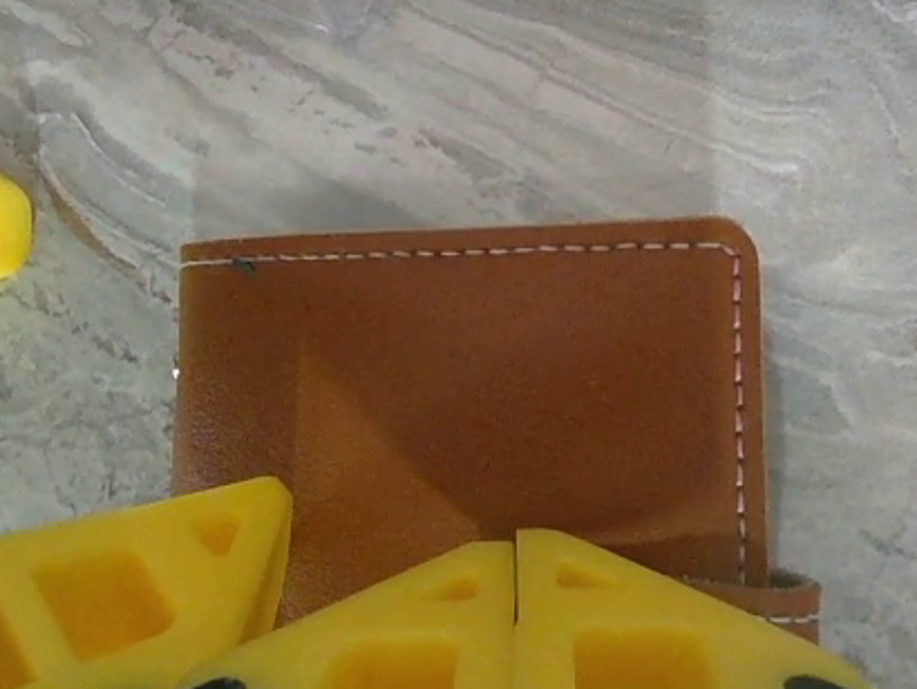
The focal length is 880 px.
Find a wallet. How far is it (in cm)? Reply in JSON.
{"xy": [448, 388], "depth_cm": 10.5}
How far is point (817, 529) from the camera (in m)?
0.11
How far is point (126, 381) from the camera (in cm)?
13.5
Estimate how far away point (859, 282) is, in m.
0.11
